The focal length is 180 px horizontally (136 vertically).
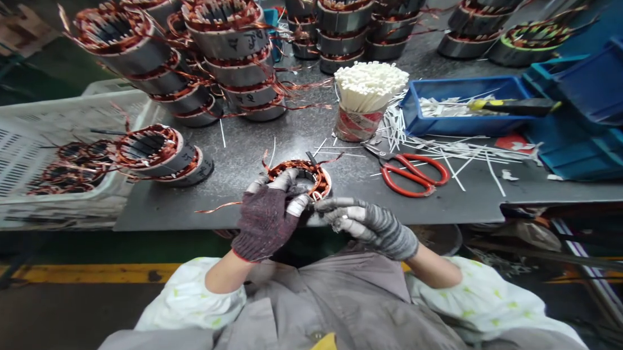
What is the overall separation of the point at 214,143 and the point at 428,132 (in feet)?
1.581

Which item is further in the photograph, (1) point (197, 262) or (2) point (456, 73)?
(2) point (456, 73)

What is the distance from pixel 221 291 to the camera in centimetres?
21.8

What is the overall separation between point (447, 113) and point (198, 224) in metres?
0.589

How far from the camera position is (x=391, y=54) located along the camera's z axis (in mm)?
565

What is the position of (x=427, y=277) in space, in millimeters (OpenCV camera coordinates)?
(162, 191, 255)

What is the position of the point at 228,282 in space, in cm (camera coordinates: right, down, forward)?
(-11.0, 18.7, 21.6)

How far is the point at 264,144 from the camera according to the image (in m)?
0.413

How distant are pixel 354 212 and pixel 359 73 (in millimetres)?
274

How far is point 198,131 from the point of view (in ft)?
1.458

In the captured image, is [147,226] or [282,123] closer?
[147,226]

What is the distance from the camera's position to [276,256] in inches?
41.84

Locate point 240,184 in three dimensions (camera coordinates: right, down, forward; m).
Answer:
(-0.148, 0.027, 0.360)

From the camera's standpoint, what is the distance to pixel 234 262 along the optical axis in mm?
217

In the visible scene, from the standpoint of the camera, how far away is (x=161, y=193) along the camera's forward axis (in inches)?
13.94

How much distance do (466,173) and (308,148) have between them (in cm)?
31.3

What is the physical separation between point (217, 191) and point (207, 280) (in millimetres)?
204

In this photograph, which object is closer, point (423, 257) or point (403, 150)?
point (423, 257)

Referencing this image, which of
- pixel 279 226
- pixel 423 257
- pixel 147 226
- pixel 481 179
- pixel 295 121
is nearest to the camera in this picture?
pixel 279 226

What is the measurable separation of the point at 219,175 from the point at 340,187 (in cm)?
26.0

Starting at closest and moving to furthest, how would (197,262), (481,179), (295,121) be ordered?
(197,262), (481,179), (295,121)

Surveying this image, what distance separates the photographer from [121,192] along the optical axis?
0.360 meters

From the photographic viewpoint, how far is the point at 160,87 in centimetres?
33.9
